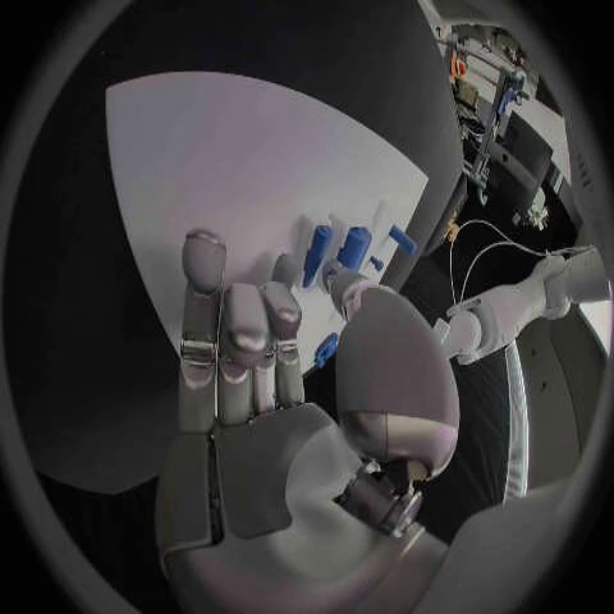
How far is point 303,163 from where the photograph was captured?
0.095m

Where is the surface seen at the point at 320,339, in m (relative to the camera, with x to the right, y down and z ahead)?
(0.035, 0.049, 0.315)

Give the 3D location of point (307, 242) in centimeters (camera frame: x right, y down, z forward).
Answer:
(0.5, -4.3, 14.0)

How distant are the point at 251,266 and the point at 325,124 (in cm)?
9.3

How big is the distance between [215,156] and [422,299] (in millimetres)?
1996

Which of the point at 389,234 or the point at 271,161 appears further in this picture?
the point at 389,234

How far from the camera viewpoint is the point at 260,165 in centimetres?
8.1

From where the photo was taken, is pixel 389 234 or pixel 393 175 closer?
pixel 393 175

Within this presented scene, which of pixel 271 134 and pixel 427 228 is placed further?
pixel 427 228

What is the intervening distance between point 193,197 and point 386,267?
1.232 ft

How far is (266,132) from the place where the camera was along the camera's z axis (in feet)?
0.233

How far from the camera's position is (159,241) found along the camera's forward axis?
68mm

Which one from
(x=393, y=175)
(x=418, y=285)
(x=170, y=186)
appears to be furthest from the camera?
(x=418, y=285)

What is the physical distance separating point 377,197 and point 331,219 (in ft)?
0.231

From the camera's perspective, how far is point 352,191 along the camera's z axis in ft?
0.444

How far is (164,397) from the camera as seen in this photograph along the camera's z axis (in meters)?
0.130

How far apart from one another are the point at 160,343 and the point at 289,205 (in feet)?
0.406

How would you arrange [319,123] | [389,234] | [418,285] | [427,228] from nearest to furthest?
[319,123], [389,234], [427,228], [418,285]

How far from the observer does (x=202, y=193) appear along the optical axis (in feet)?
0.232

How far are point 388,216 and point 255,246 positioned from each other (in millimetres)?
183

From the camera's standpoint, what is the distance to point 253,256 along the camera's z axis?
4.56 inches

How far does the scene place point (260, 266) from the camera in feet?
0.410

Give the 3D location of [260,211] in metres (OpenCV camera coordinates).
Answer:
(-0.025, -0.047, 0.098)
